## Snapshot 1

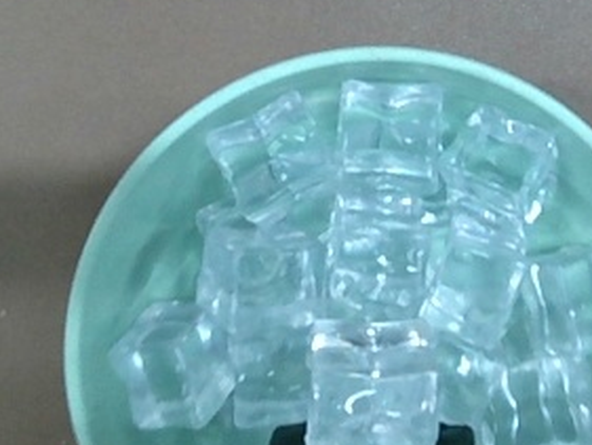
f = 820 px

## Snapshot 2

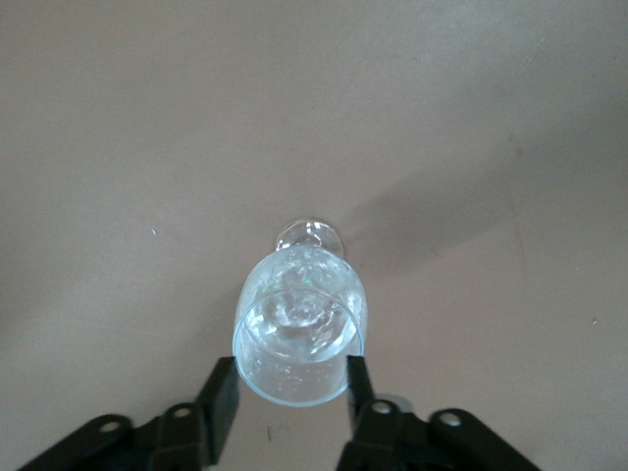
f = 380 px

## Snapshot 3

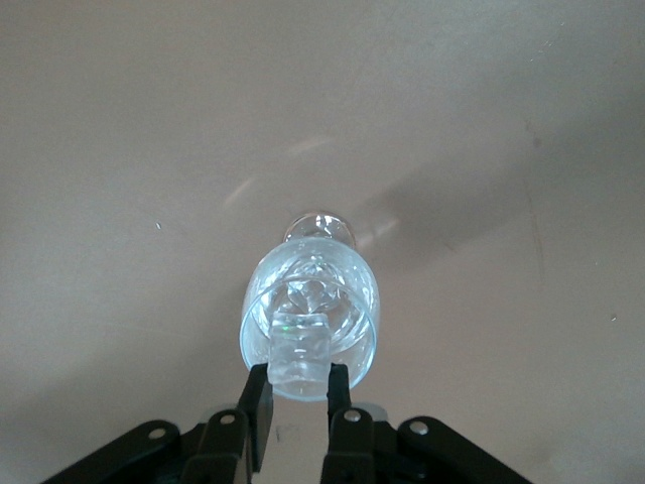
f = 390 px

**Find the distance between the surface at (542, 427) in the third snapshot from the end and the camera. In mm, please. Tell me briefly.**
Its depth is about 191mm.

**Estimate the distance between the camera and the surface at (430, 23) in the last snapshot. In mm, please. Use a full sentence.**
The camera is 328mm from the surface at (430, 23) in the last snapshot.

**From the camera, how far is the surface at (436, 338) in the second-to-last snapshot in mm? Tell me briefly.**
It's about 388mm away.

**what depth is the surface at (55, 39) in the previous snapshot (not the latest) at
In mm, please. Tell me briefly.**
Roughly 339mm.

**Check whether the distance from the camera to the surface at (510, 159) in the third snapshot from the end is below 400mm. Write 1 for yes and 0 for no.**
1

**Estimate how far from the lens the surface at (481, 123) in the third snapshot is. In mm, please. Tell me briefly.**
It's 344mm away.

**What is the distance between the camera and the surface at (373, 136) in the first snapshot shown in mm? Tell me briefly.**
185mm, roughly.

